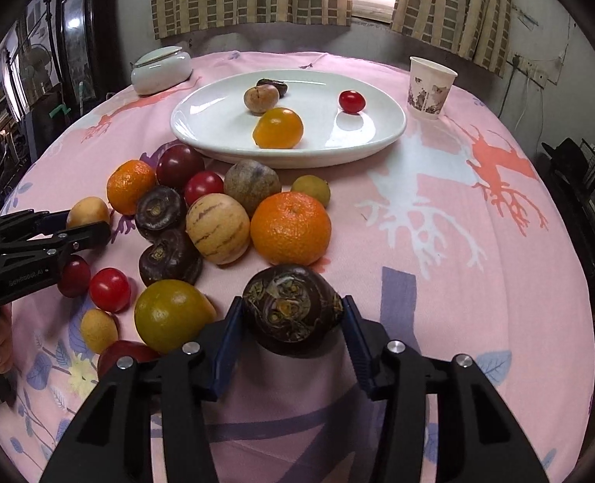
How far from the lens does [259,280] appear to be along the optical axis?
112 mm

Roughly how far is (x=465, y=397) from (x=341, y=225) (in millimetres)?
131

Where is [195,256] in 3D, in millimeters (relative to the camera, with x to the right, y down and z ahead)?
(-58, 9, 127)

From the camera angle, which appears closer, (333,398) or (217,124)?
(333,398)

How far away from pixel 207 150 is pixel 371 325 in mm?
157

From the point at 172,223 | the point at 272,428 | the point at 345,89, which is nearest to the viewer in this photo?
the point at 272,428

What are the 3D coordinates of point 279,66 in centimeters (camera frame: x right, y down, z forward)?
(-3.5, -34.2, 37.5)

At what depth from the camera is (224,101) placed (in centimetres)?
26.7

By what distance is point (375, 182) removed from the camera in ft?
0.618

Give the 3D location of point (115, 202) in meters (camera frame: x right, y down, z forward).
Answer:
(-0.143, -0.030, 0.146)

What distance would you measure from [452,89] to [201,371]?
633 millimetres

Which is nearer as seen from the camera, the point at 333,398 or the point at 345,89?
the point at 333,398

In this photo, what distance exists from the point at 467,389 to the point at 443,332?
77 millimetres

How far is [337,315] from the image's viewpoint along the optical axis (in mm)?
104

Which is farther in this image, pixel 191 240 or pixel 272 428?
pixel 191 240

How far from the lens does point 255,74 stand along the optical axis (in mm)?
288

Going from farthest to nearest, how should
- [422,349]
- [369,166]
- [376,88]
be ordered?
[376,88] > [369,166] > [422,349]

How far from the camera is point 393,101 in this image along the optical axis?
0.760ft

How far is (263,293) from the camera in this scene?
0.347 ft

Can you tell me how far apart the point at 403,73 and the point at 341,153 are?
0.448 m

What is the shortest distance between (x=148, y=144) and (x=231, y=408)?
27.6 cm

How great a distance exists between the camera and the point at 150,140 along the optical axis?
0.230 metres

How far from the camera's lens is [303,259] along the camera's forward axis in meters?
0.124
